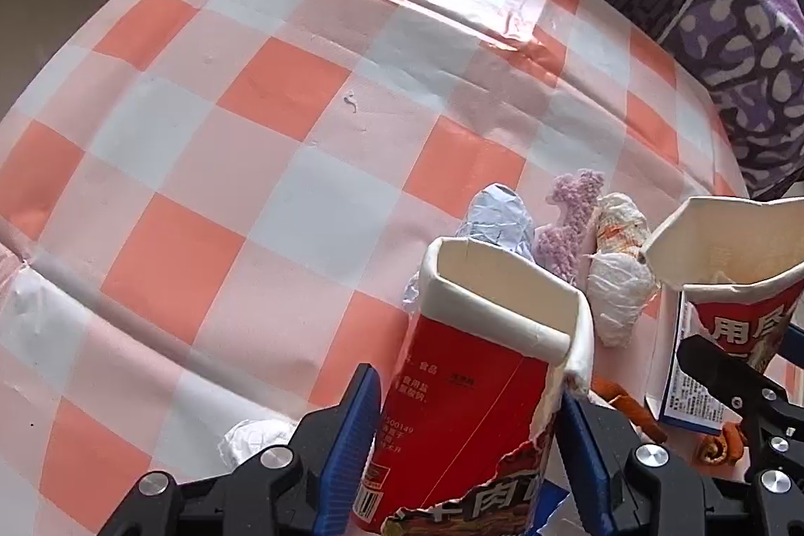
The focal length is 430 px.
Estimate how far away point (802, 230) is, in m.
0.13
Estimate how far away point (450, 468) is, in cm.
9.7
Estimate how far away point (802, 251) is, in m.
0.13
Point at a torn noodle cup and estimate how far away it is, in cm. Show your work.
Pixel: (498, 337)
Edges: (389, 388), (551, 433)
Span in pixels = √((551 − 389)² + (433 − 388)²) = 168 px
True span ≈ 4.0 cm
Depth = focal length × true span ÷ span in pixels = 430 × 4.0 ÷ 168 = 10.2 cm
